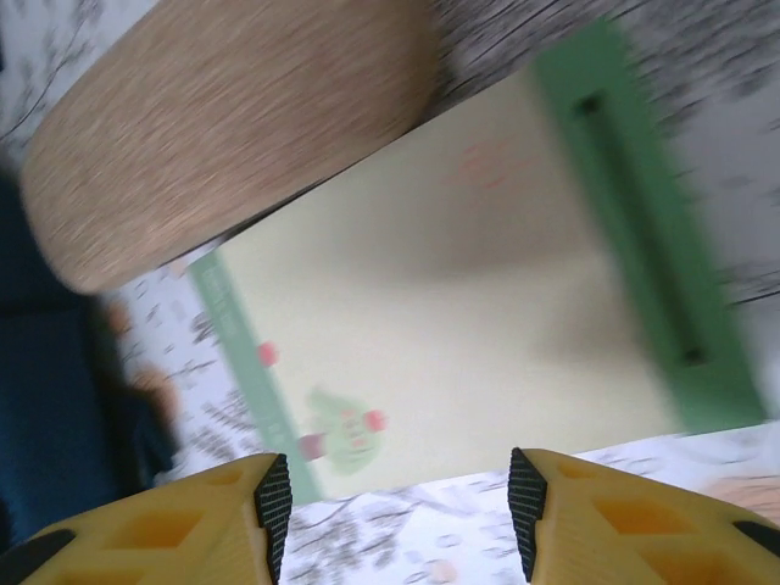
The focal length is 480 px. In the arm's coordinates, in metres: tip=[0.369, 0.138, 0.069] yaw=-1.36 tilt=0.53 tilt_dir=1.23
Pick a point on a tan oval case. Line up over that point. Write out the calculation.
Tan oval case: at (226, 104)
Where the gripper would land: (462, 400)
Error right in the picture ≈ -0.053 m
Error up in the picture ≈ 0.078 m
Picture right, in the arm's axes = (cos(yaw), sin(yaw)) = (cos(-1.36), sin(-1.36)) = (0.209, -0.978)
Picture up, in the arm's axes = (-sin(yaw), cos(yaw)) = (0.978, 0.209)
Move = error right × picture right + error up × picture up = -0.053 × (0.209, -0.978) + 0.078 × (0.978, 0.209) = (0.065, 0.068) m
Goal = tip + move = (0.369, 0.138) + (0.065, 0.068) = (0.434, 0.206) m
Length of the move = √(0.065² + 0.068²) = 0.094 m
Lined up to begin with (within 0.02 m)? 0.094 ≥ 0.02, so no
